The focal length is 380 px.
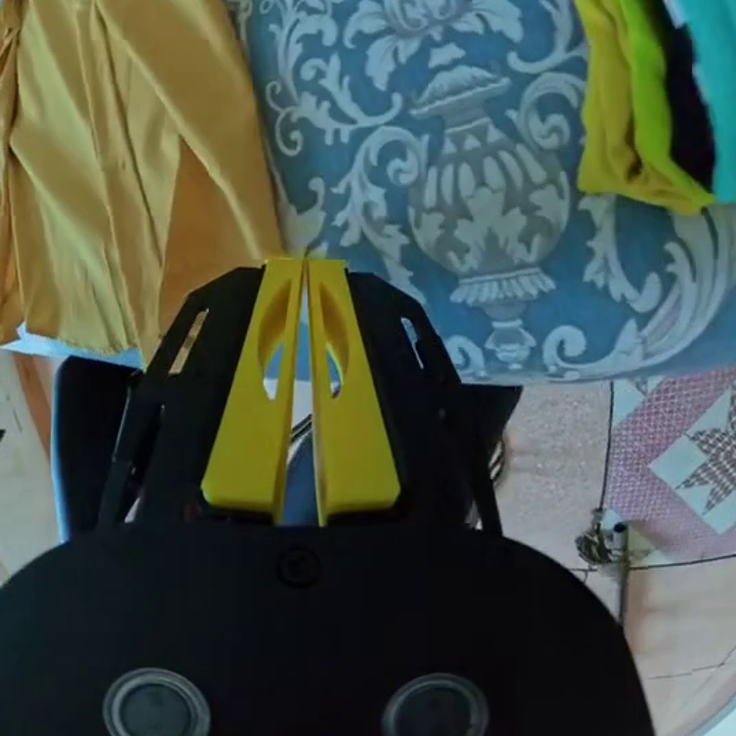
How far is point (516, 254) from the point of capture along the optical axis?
0.578ft

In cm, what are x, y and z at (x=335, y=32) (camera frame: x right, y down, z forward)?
(-1.1, -19.3, 16.8)

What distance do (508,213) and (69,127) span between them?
50.0 cm

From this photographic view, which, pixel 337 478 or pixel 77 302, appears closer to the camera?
pixel 337 478

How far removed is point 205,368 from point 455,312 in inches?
5.84

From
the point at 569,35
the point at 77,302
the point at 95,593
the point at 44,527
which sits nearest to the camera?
the point at 95,593

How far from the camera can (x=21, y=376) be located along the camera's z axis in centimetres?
253.7

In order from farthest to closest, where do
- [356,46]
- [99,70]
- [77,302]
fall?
[77,302]
[99,70]
[356,46]

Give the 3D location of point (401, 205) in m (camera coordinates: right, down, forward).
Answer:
(0.020, -0.084, 0.192)

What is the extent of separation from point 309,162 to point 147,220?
0.189m

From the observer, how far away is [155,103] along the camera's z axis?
0.239m

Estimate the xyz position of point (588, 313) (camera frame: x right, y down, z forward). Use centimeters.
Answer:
(10.7, -2.1, 17.2)

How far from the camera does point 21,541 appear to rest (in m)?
2.570

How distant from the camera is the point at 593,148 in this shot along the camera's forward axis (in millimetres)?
134

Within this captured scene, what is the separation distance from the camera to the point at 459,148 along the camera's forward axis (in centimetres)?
16.9

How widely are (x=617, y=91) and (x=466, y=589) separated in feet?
0.575

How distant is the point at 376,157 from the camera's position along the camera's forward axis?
0.616ft

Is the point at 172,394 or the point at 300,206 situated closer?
the point at 172,394

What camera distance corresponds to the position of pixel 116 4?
0.195 meters

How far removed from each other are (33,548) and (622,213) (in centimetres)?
450.3

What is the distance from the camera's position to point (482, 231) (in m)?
0.179

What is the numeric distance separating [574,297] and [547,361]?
3.6 cm

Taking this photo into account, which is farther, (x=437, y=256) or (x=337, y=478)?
(x=437, y=256)
